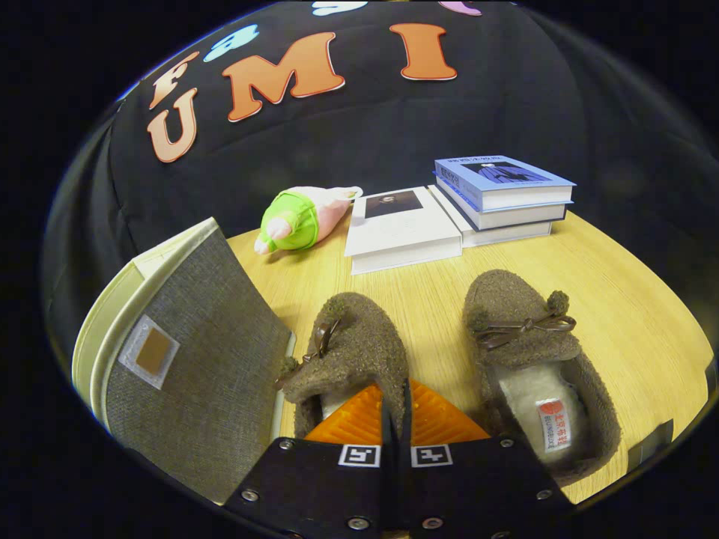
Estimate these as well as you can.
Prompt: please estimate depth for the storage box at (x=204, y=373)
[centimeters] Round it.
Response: 12

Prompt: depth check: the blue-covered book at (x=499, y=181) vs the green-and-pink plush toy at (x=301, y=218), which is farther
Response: green-and-pink plush toy

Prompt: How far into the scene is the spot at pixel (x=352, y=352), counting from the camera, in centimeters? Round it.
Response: 13

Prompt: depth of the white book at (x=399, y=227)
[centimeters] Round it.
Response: 37

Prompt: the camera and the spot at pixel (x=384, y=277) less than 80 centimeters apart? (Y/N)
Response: Y

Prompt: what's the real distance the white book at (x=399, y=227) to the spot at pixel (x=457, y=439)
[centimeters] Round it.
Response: 34

